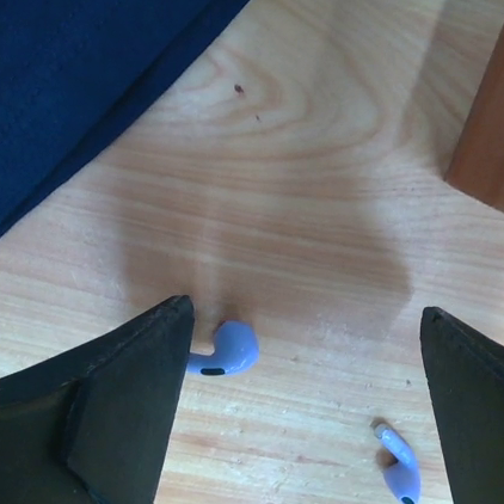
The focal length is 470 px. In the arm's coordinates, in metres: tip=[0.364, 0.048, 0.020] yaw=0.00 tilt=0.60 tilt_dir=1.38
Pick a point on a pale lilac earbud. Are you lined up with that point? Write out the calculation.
Pale lilac earbud: at (234, 340)
Spot straight below the gripper: (299, 301)
Offset right in the picture ~ -0.022 m
Offset up in the picture ~ -0.010 m
Picture right, in the arm's axes = (cos(yaw), sin(yaw)) = (cos(0.00), sin(0.00)) = (1.000, 0.000)
Picture up, in the arm's axes = (-sin(yaw), cos(yaw)) = (0.000, 1.000)
Move = offset right * picture right + offset up * picture up = -0.022 * (1.000, 0.000) + (-0.010) * (0.000, 1.000) = (-0.022, -0.010) m
Target = tip + move = (0.364, 0.048) + (-0.022, -0.010) = (0.342, 0.038) m
Distance to move = sqrt((-0.022)**2 + (-0.010)**2) = 0.024 m
Lined up (within 0.02 m)? 0.024 >= 0.02, so no
